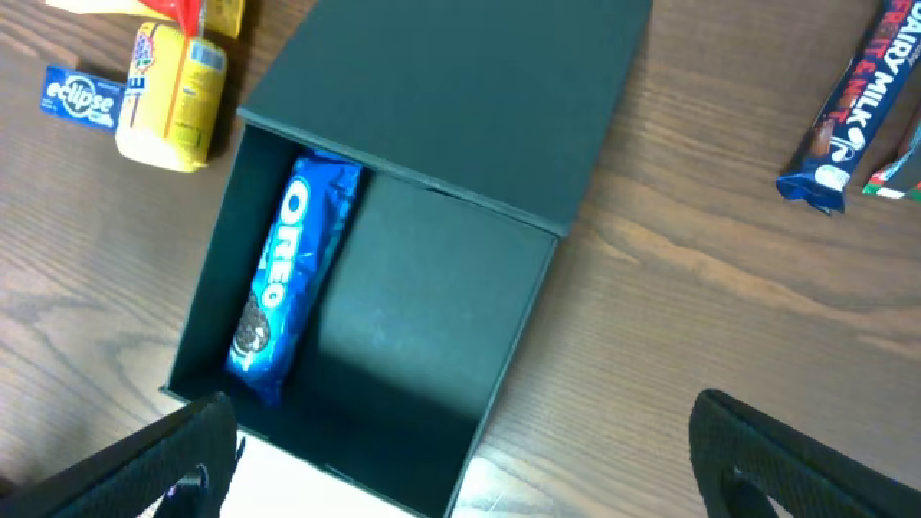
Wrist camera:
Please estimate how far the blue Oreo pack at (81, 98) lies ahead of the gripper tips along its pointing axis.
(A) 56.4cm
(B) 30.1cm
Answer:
B
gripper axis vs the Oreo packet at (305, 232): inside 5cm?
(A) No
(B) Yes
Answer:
A
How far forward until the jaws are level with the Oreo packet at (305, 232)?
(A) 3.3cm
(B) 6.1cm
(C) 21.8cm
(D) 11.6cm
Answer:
C
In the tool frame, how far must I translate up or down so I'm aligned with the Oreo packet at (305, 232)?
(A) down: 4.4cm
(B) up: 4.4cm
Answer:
A
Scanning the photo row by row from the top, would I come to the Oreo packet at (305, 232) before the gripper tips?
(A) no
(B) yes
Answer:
B
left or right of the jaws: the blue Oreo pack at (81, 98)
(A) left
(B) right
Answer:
A
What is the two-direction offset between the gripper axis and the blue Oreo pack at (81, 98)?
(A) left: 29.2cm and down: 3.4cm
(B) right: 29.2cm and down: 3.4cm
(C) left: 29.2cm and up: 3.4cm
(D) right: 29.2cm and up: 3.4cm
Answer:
C
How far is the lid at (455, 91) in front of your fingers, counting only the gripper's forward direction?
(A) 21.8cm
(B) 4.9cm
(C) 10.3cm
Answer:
A
